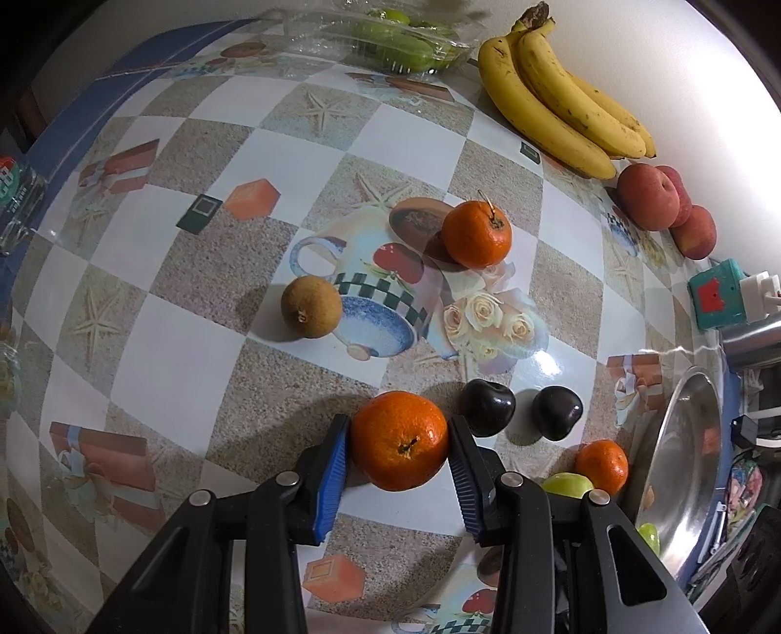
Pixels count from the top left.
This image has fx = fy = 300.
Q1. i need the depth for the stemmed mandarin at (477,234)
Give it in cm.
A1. 13

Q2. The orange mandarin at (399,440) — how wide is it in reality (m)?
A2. 0.04

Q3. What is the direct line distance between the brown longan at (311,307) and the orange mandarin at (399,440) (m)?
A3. 0.06

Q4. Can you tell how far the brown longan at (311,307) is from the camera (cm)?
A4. 11

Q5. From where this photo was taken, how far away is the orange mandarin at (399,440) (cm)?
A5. 10

